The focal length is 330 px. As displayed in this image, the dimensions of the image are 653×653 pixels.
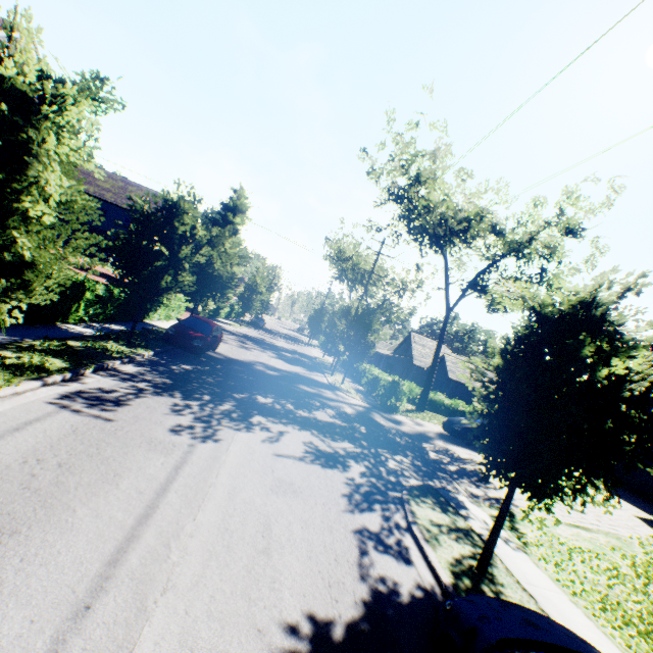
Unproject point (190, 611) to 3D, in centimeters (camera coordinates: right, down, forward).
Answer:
(-152, 318, 364)

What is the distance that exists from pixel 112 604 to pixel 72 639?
0.43m

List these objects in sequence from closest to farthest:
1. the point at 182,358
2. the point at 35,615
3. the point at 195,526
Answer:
the point at 35,615 → the point at 195,526 → the point at 182,358

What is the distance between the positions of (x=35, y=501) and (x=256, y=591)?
313 cm

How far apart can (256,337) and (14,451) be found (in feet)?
99.1

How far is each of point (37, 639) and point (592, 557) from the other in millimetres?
12404

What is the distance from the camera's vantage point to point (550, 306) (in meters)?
7.03

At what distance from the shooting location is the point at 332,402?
56.2 feet

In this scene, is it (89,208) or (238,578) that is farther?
(89,208)

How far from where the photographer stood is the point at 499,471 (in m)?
6.50

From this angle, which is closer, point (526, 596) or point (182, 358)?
point (526, 596)

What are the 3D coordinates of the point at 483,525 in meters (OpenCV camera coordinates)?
(4.19, 5.34, 8.73)

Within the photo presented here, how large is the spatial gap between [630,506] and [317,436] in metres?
15.3

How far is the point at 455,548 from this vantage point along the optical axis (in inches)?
276

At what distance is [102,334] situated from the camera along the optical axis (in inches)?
512

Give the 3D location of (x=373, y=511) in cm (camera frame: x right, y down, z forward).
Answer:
(108, 423, 746)

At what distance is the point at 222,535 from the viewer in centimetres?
496

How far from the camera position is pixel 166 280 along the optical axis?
41.7ft

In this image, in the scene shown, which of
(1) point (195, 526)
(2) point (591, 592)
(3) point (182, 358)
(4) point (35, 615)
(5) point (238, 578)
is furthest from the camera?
(3) point (182, 358)

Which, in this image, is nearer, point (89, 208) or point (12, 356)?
point (89, 208)

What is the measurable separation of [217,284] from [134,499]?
1592 centimetres

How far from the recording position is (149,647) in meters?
3.16

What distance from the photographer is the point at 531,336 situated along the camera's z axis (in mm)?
6906
